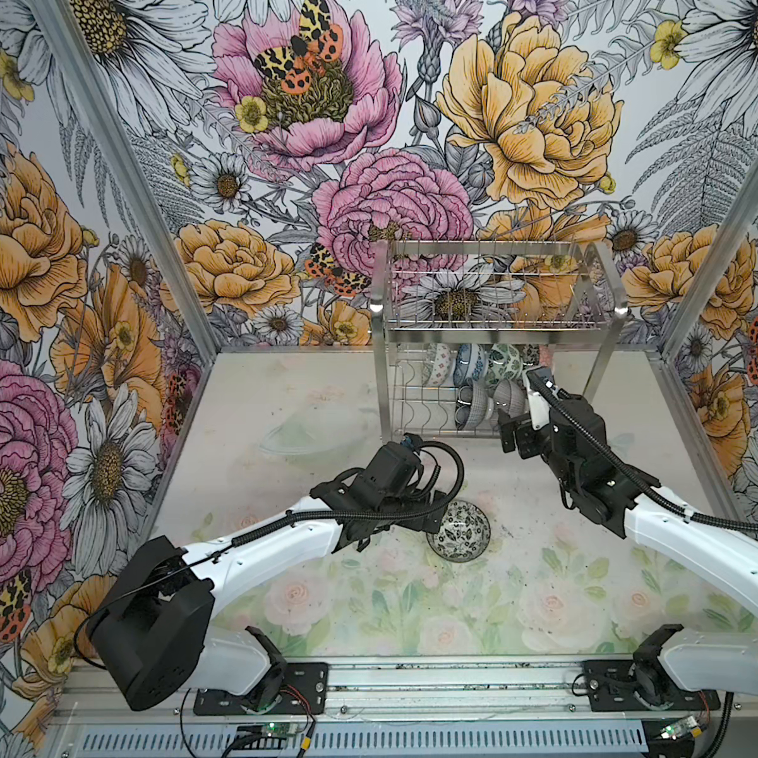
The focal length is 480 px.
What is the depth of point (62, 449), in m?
0.752
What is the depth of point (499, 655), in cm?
79.0
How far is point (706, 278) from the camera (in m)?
1.096
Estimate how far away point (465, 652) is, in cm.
79.1
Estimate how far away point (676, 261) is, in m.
1.088
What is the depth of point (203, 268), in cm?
107.7
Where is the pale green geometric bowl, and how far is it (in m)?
(438, 353), 1.039 m
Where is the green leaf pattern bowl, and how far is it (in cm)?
(507, 362), 104.5 cm
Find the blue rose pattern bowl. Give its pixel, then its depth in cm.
(463, 355), 114.0 cm
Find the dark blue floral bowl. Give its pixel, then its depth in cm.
(463, 393), 106.1 cm
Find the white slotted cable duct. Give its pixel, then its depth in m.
(88, 741), 0.710 m
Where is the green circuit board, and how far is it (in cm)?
(271, 729), 71.5 cm
